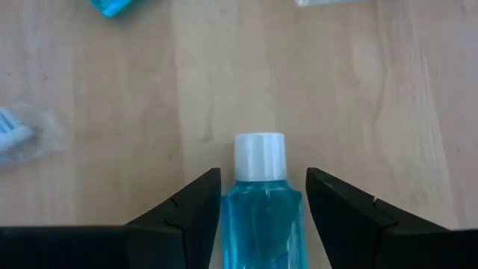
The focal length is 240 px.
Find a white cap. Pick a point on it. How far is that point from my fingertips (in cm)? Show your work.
Where the fingertips would meet: pixel (263, 177), depth ≈ 10.9 cm
White cap: pixel (260, 158), depth ≈ 9.5 cm
Ahead = object depth − fingertip depth = 9.5 − 10.9 = -1.4 cm
Right of the fingertips ≈ -0.3 cm
Down from the fingertips ≈ -1.0 cm
Total distance = √(ahead² + right² + down²) = √((-1.4)² + (-0.3)² + (-1.0)²) = 1.7 cm
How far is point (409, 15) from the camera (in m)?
0.138
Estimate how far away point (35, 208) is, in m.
0.101
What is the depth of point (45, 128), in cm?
10.6
